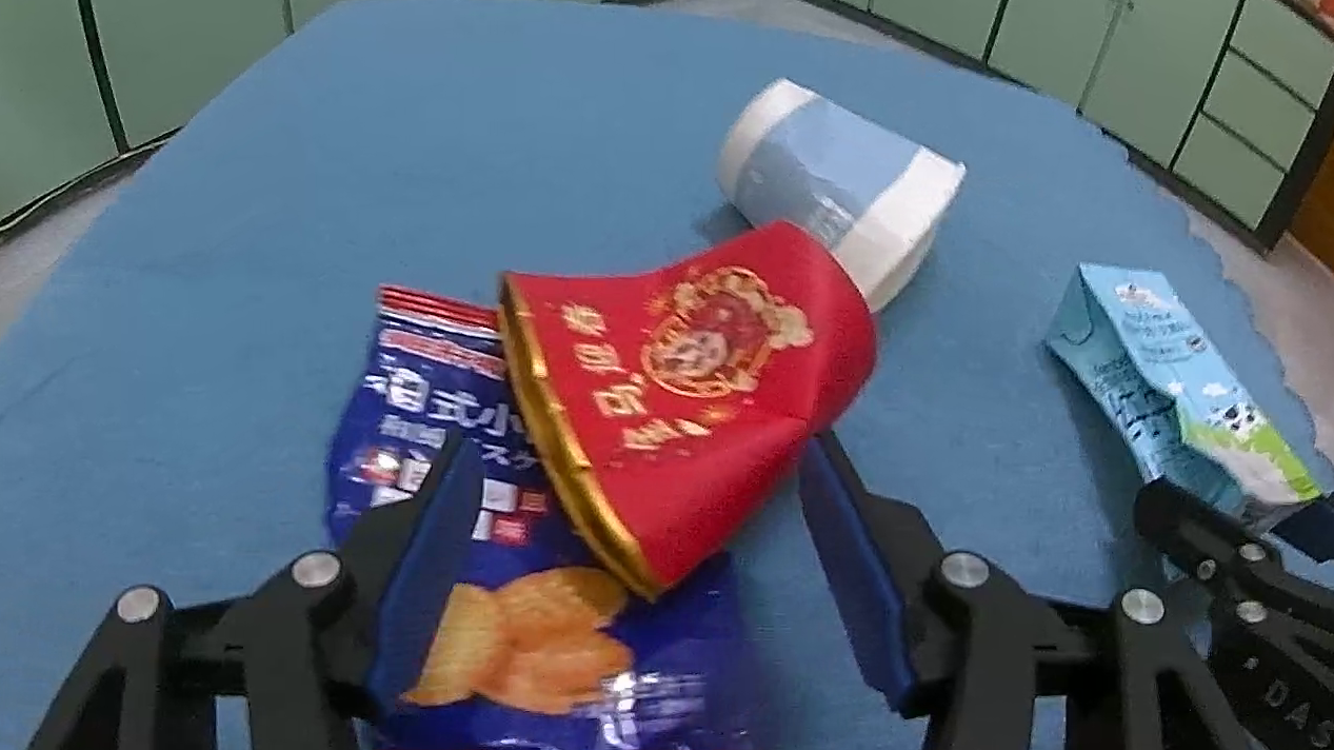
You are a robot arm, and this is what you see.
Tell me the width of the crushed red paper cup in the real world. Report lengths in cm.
7.7cm
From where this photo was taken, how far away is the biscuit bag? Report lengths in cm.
11.2cm
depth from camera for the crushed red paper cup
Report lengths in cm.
14.7cm
